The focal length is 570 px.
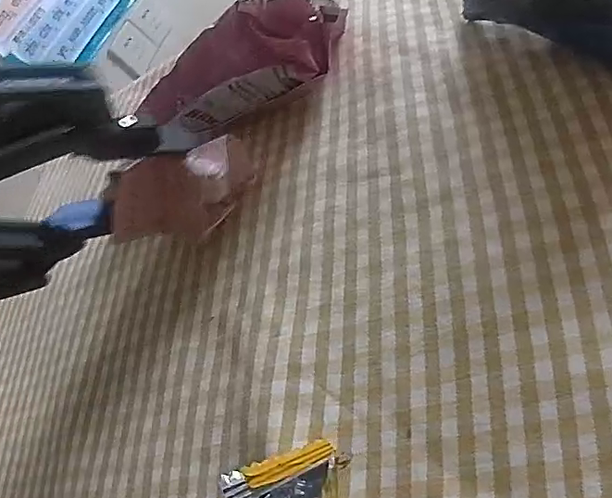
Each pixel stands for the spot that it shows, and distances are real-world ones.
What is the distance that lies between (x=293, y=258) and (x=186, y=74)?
147mm

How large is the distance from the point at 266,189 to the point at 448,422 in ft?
0.514

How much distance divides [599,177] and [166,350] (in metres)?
0.197

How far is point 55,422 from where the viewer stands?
0.898ft

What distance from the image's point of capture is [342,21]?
0.975 feet

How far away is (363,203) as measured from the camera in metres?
0.240

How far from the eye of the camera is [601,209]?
17.9 cm

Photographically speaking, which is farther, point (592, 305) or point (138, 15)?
point (138, 15)

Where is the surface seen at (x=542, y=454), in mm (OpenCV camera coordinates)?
(67, 55, 143)

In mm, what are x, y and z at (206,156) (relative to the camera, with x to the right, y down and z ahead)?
(-48, -47, 277)

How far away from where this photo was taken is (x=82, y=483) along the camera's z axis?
236mm

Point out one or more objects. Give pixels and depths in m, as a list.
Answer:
- dark blue wrapper (565, 3): 0.200 m
- checked tablecloth (583, 327): 0.158 m
- yellow foil wrapper (282, 490): 0.121 m
- large torn pink bag (250, 58): 0.297 m
- light-pink wrapper (176, 202): 0.280 m

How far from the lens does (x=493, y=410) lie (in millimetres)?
159

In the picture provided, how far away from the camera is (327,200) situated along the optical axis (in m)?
0.253

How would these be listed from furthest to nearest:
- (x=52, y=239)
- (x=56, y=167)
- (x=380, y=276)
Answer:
(x=56, y=167), (x=52, y=239), (x=380, y=276)

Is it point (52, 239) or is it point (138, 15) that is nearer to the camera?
point (52, 239)

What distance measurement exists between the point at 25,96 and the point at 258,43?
14.5cm

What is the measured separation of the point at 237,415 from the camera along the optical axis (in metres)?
0.210
